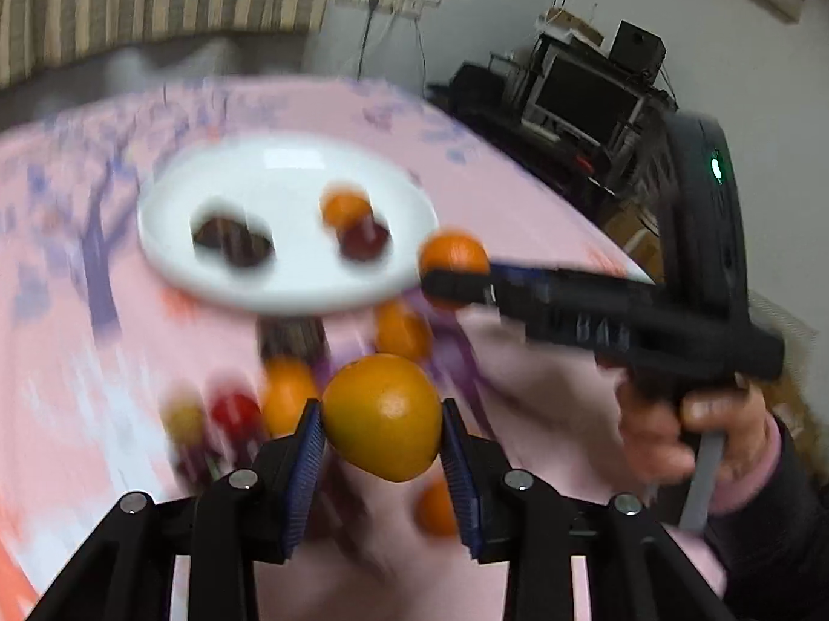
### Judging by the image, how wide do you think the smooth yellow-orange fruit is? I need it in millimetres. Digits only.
38

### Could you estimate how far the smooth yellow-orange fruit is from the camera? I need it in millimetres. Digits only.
108

